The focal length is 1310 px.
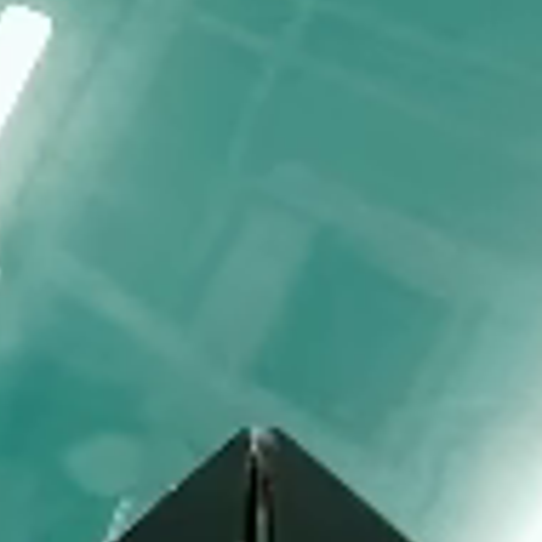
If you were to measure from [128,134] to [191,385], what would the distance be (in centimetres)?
12.6

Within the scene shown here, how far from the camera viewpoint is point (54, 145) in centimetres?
61.3

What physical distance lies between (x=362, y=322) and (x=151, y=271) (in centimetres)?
10.6

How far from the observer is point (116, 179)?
588mm

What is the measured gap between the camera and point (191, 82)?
0.582m

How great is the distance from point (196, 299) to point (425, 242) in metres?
0.103

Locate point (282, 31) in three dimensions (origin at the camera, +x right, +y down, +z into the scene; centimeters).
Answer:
(0.5, -10.3, 56.4)

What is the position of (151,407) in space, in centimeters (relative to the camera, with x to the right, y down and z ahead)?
(-5.0, 5.7, 54.4)

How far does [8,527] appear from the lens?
56.4cm

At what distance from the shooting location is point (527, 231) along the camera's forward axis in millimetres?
483

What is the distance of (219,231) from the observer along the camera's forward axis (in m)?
0.552

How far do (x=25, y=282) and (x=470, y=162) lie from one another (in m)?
0.216

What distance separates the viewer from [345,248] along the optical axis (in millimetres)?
519

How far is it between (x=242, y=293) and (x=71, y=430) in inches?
3.88

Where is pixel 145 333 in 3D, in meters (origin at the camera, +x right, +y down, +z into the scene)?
(-0.054, 0.027, 0.556)

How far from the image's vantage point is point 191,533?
13.4cm

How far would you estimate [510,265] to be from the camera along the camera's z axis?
48.2 centimetres

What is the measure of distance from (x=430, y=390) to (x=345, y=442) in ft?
0.127
